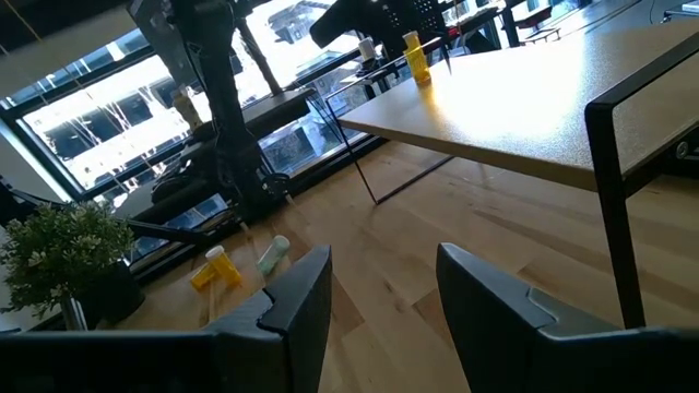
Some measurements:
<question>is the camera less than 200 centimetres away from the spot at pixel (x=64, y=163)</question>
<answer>nope</answer>
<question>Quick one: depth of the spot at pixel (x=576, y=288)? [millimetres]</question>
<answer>approximately 286 millimetres</answer>
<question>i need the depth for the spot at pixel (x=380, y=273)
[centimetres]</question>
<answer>approximately 41.1 centimetres</answer>
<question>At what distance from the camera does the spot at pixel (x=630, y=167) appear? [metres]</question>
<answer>approximately 0.144 metres</answer>
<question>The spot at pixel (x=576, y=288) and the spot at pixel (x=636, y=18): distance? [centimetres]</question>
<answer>approximately 411.8 centimetres</answer>
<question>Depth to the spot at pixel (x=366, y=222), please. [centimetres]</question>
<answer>approximately 53.1 centimetres</answer>
